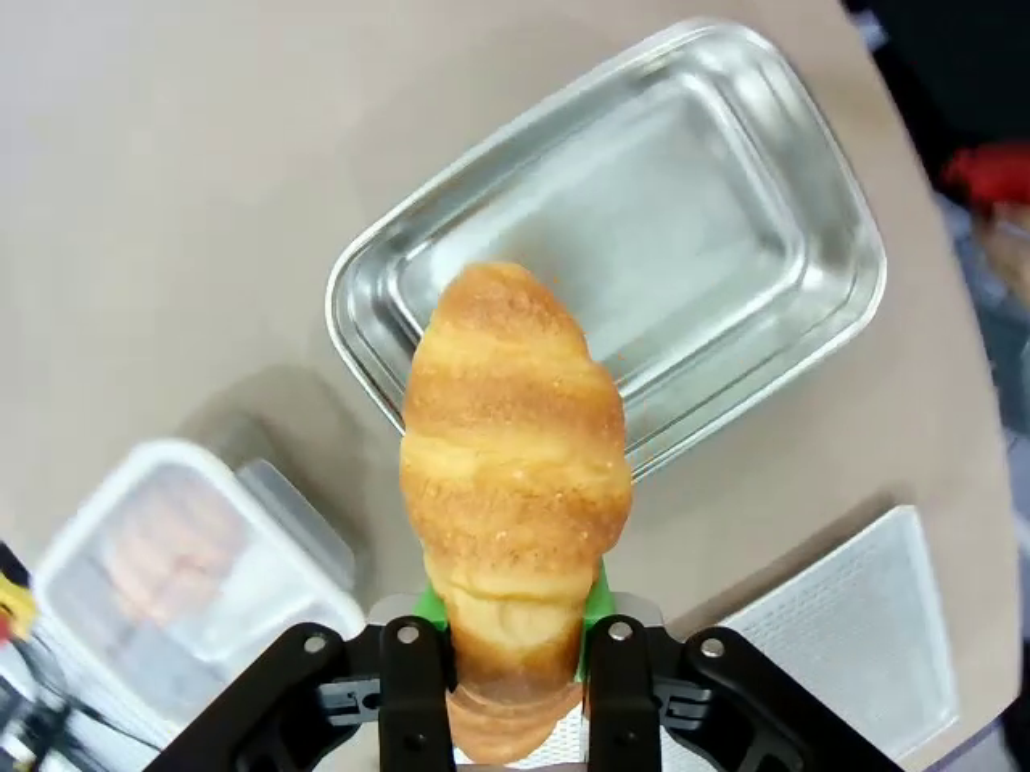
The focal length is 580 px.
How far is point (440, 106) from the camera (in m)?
0.215
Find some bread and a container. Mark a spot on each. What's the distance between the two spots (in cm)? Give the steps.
Bread: at (515, 467), depth ~ 10.4 cm
Container: at (179, 579), depth ~ 25.3 cm
Offset across the image ~ 19.0 cm
Depth offset = 25.3 - 10.4 = 14.9 cm
Straight-line distance = sqrt(offset across the image**2 + depth offset**2) = sqrt(19.0**2 + 14.9**2) = 24.1 cm
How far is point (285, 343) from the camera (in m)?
0.249
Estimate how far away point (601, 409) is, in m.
0.111
